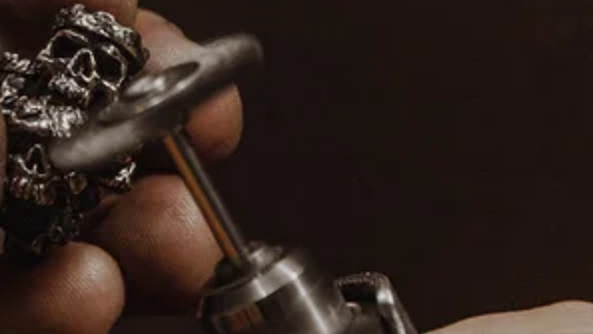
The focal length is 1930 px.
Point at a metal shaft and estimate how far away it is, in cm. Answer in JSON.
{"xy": [206, 199], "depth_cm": 18.3}
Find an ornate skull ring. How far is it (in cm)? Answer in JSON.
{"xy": [56, 115], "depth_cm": 20.6}
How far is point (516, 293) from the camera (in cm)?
27.1
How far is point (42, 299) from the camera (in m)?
0.22
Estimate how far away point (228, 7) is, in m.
0.29
